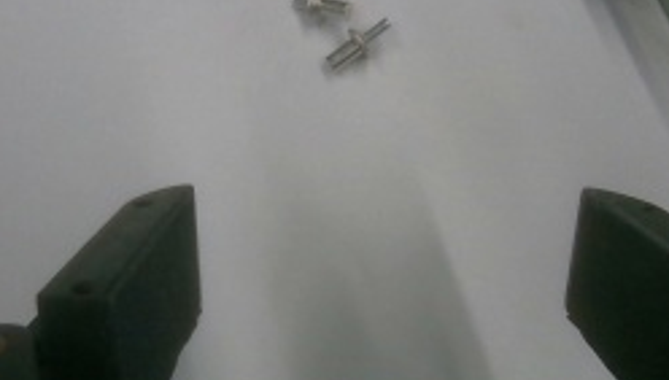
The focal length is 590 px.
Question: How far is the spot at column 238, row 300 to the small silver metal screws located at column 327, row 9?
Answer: 7.8 centimeters

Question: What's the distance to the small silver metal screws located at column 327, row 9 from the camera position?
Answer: 15.3 centimeters

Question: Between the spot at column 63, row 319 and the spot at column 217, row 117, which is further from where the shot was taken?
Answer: the spot at column 217, row 117

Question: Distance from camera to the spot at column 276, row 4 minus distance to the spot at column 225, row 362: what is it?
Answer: 2.3 centimeters

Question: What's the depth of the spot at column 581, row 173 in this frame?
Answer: 15.2 centimeters

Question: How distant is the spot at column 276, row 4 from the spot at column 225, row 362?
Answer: 9.3 centimeters

